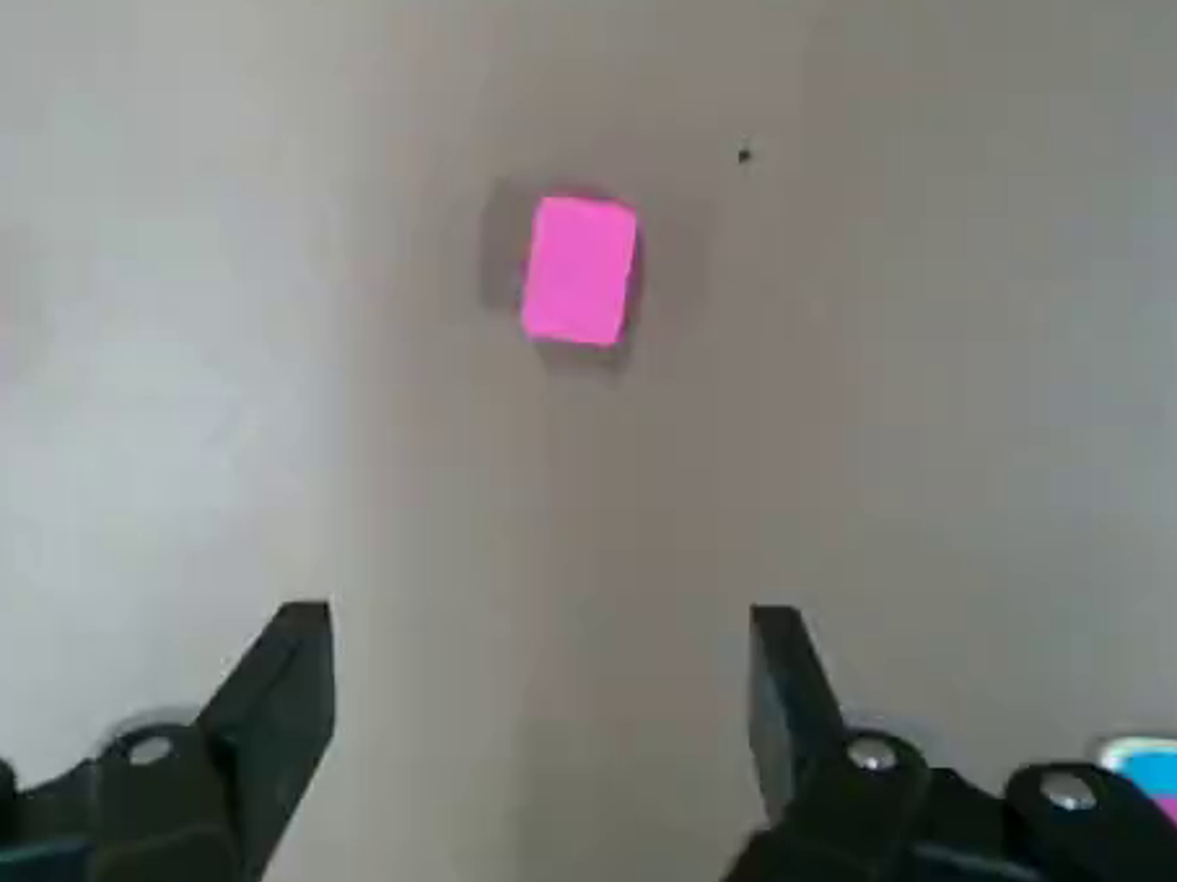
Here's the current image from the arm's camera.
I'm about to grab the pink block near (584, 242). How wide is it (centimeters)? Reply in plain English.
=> To grasp the pink block near (584, 242), the gripper must open about 2.3 cm.
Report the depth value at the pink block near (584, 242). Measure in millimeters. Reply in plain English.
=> The depth of the pink block near (584, 242) is 233 mm.
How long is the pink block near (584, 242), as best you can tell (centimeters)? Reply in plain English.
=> The actual length of the pink block near (584, 242) is close to 3.3 cm.
